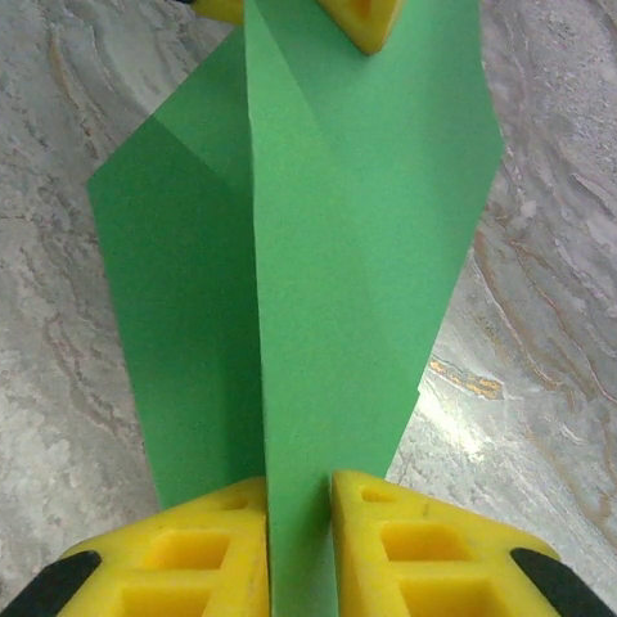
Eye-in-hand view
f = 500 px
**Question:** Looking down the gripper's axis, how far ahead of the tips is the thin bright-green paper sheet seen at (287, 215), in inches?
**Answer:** About 0.6 in, forward only.

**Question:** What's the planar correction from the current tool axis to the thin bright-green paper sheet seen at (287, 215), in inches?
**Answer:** You'd move 0.1 in to the left and 2.0 in up.

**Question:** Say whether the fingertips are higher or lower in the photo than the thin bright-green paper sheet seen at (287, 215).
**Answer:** In the photo, the fingertips appear lower than the thin bright-green paper sheet seen at (287, 215).

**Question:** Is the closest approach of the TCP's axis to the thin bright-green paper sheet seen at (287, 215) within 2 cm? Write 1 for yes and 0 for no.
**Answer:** 0

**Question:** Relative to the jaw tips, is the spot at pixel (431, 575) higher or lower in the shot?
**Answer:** The spot at pixel (431, 575) is lower in the shot.

